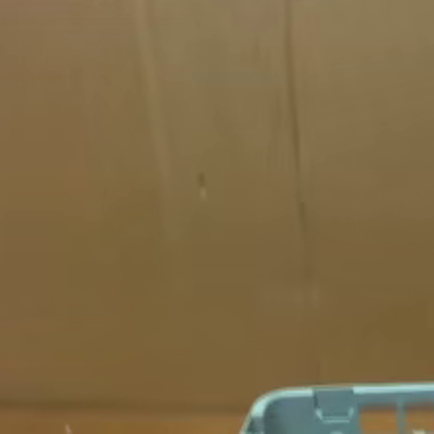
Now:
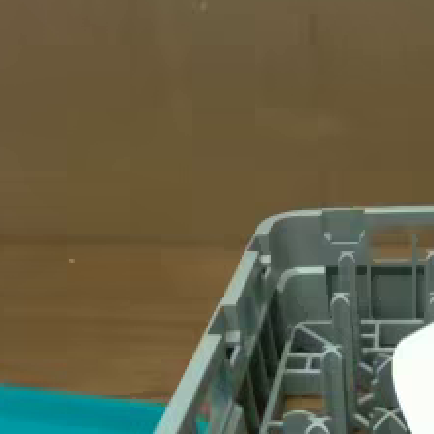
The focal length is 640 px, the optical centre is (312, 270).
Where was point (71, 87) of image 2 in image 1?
[77, 264]
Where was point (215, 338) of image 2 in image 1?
out of view
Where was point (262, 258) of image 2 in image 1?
out of view
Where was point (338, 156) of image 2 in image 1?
[327, 327]
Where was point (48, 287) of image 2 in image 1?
out of view
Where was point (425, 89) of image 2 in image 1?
[406, 266]
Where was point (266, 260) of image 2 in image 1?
out of view
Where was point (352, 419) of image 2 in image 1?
out of view
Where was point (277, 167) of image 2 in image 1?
[270, 338]
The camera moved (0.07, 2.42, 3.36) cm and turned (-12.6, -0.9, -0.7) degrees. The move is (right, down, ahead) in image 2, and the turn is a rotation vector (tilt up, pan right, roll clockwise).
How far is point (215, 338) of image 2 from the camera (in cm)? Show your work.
Match in image 1: out of view, so can't triangulate
Estimated depth ≈ 30.3 cm
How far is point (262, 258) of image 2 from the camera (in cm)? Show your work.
Match in image 1: out of view, so can't triangulate
Estimated depth ≈ 41.0 cm
